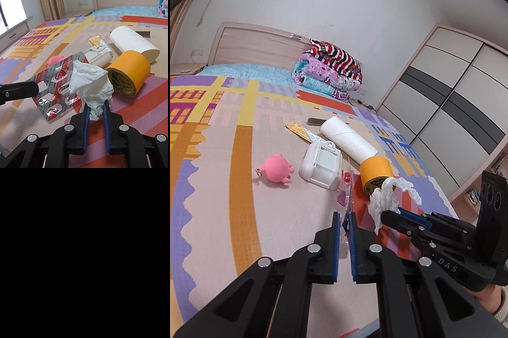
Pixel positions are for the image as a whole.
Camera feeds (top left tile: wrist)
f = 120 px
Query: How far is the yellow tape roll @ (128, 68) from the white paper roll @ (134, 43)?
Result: approximately 7.8 cm
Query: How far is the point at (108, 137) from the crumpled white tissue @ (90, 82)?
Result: approximately 5.3 cm
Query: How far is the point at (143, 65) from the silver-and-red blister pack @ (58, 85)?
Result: approximately 11.0 cm
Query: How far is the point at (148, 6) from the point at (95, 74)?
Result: approximately 190.7 cm
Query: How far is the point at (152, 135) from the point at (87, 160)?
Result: approximately 7.6 cm
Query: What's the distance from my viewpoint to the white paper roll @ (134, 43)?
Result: approximately 17.3 cm
